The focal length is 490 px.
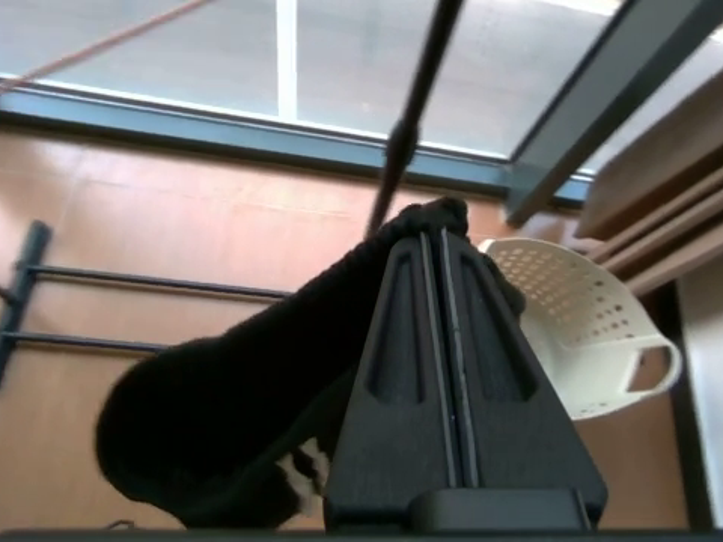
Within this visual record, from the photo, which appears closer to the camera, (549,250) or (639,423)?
(549,250)

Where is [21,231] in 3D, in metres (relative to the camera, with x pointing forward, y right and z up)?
(1.208, -0.814, 0.096)

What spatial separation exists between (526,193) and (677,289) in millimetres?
543

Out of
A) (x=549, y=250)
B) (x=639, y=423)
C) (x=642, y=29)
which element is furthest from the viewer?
(x=639, y=423)

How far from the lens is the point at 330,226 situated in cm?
132.5

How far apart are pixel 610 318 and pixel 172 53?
1.20 meters

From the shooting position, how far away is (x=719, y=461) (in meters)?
1.14

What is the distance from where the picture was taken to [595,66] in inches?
37.67

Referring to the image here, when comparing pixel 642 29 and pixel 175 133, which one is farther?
pixel 175 133

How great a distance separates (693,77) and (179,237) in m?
1.25

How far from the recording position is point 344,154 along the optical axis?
4.467ft

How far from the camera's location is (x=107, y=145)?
132.4 cm

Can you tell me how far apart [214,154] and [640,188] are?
43.13 inches

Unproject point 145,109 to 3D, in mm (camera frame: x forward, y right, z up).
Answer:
(1321, -573, 431)

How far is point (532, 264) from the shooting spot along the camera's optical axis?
1141 millimetres

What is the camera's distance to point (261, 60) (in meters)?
1.17

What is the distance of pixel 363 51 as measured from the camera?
1.10 m

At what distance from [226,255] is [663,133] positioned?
3.479 feet

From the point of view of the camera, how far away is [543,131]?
1.21 meters

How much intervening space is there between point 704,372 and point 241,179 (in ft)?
4.42

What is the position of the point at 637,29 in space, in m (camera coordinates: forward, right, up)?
(0.812, 0.487, 0.427)

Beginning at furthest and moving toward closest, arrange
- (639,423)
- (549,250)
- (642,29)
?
1. (639,423)
2. (549,250)
3. (642,29)

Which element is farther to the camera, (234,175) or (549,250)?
(234,175)
